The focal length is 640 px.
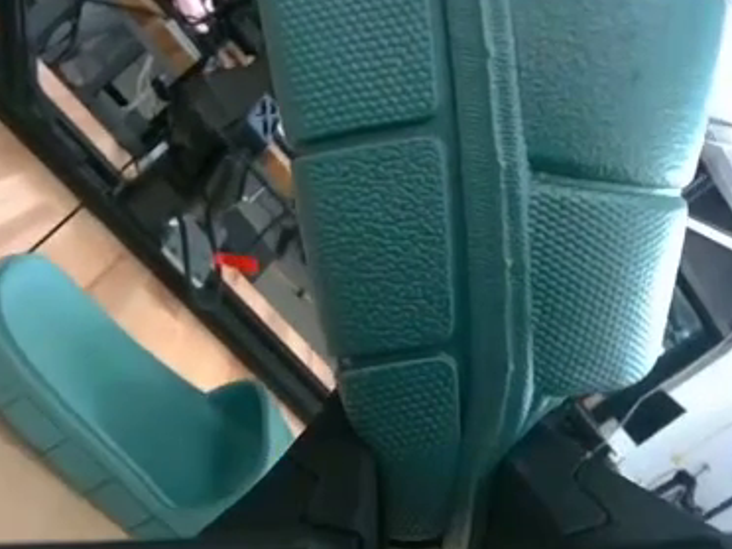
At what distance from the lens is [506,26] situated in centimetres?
7.1

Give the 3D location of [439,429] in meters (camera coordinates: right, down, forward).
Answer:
(0.009, 0.020, 0.080)

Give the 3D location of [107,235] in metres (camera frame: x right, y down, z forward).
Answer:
(-0.226, -0.034, 0.563)

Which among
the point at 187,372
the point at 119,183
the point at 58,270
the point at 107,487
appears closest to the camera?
the point at 107,487

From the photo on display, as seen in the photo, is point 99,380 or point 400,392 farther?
point 99,380

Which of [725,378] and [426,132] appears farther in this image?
[725,378]

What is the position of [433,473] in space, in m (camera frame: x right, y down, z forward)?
(0.009, 0.026, 0.083)

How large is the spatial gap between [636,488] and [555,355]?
0.020 meters

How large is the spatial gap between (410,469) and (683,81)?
0.194ft

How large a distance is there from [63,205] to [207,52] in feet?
3.618

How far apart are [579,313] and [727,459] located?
5.054 m

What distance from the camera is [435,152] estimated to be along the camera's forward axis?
0.074 m

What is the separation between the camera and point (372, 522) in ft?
0.238

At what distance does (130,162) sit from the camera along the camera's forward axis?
67.2 centimetres

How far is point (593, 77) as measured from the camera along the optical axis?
76 mm

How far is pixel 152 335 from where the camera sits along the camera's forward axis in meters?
0.516

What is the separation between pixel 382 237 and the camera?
76mm

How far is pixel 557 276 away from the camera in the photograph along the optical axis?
0.079 m

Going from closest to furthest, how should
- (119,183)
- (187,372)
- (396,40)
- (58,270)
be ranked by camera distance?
1. (396,40)
2. (58,270)
3. (187,372)
4. (119,183)

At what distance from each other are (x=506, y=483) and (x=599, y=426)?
174.60 inches

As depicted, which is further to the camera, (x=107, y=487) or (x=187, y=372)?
(x=187, y=372)

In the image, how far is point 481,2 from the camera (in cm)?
7.0
